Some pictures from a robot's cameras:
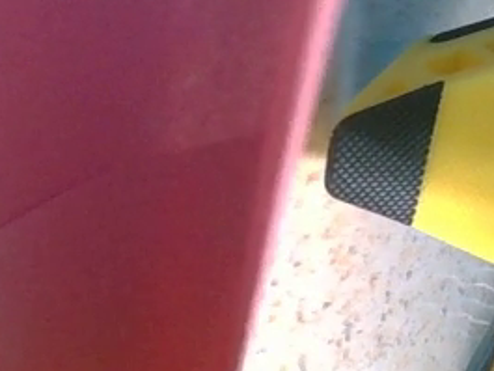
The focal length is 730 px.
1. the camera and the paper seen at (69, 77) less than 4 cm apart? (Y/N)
N
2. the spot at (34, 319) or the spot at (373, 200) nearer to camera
The spot at (34, 319)
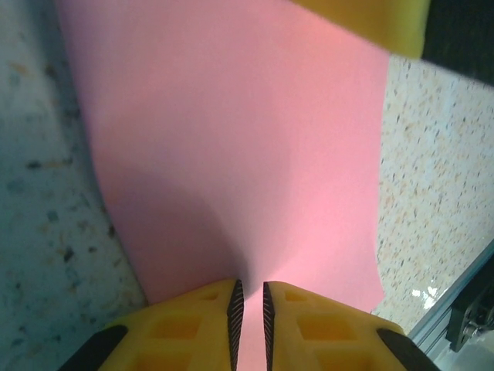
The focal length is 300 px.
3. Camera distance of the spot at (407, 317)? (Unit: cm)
19.7 cm
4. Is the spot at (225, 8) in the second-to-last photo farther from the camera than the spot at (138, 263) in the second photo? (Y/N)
Y
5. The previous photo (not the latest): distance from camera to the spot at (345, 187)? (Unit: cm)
13.7 cm
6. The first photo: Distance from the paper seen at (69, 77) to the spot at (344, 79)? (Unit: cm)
8.5 cm
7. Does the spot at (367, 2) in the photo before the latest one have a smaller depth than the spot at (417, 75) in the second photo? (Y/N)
N
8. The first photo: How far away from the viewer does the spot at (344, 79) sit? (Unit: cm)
15.6 cm
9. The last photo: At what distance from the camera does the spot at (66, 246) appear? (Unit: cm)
6.0 cm
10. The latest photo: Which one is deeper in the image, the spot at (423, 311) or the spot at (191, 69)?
The spot at (423, 311)
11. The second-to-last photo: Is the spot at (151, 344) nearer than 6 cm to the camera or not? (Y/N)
N
